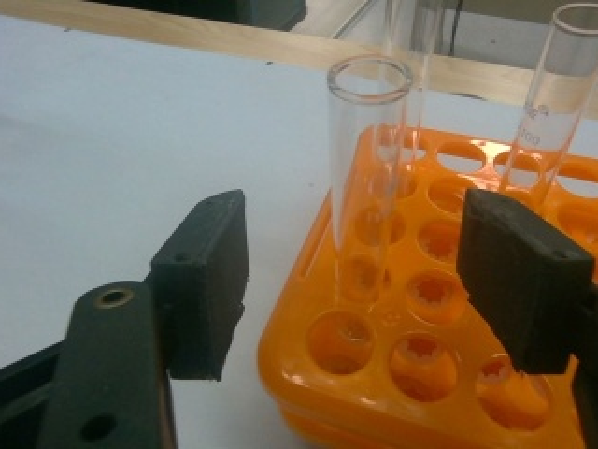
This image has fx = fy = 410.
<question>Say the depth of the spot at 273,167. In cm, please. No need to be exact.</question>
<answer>about 23cm</answer>
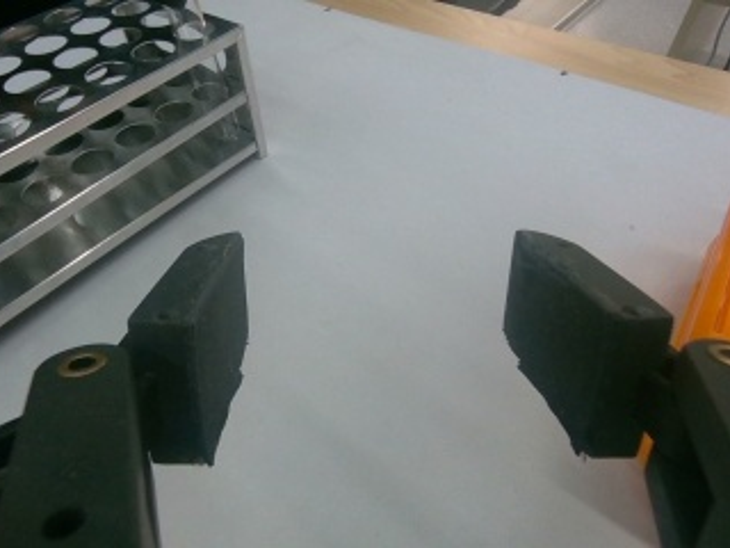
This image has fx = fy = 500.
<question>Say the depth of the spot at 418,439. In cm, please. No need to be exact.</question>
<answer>about 18cm</answer>
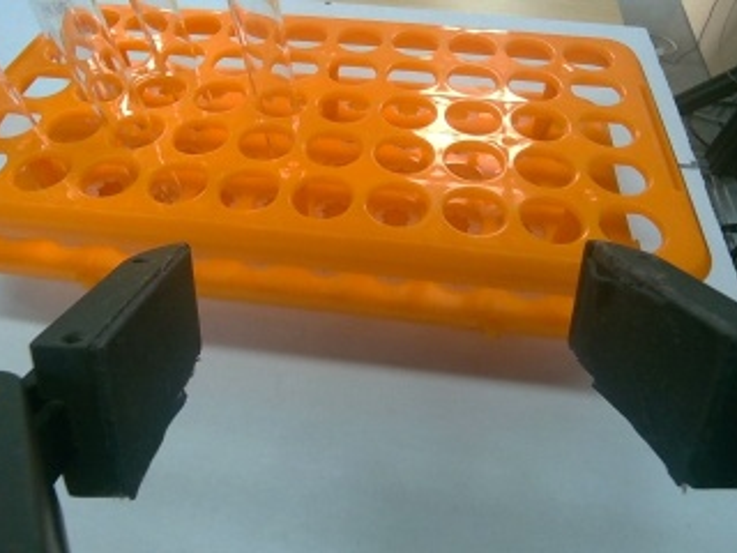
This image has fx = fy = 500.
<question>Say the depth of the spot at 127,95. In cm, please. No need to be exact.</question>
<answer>about 18cm</answer>
